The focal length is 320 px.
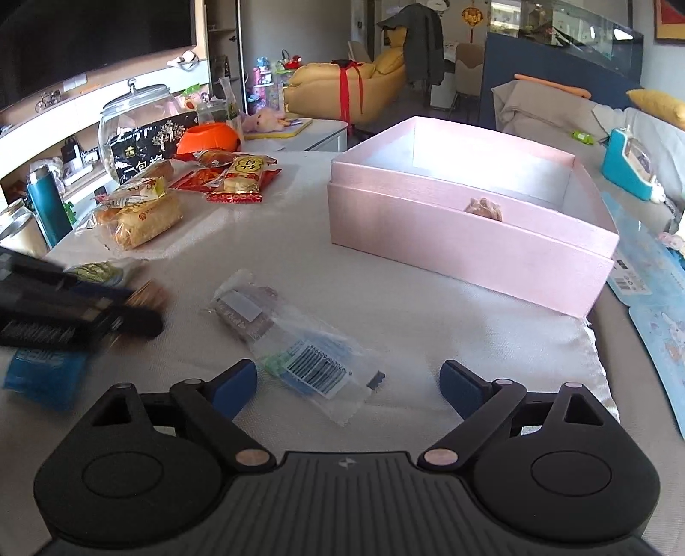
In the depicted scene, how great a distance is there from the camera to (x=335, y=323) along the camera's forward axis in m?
0.183

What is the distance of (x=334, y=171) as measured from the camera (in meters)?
0.206

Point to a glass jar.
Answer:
(137, 115)

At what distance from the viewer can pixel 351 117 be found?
1.664 metres

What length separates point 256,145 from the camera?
0.851 metres

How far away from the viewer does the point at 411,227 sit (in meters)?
0.203

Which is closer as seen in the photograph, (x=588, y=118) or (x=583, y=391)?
(x=583, y=391)

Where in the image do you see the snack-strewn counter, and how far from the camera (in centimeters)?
[428,308], 19.0 centimeters

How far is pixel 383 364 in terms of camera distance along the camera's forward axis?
16.1 centimetres

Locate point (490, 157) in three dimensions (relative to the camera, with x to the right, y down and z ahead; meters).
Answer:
(0.159, -0.147, 0.307)

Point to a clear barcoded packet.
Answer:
[312,367]

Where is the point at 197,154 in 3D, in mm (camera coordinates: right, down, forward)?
(-214, -191, 389)

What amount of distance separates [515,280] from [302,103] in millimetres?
1789

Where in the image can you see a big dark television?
[99,38]

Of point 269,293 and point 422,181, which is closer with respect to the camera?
point 422,181

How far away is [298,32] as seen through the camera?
9.567ft

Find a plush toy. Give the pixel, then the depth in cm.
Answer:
[266, 119], 91.3 cm

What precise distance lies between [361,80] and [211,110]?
1164 millimetres

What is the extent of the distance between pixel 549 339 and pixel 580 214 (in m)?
0.139

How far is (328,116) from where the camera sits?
1661 mm

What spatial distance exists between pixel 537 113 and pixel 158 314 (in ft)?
5.403

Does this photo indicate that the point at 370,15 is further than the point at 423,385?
Yes

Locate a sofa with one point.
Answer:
(600, 115)
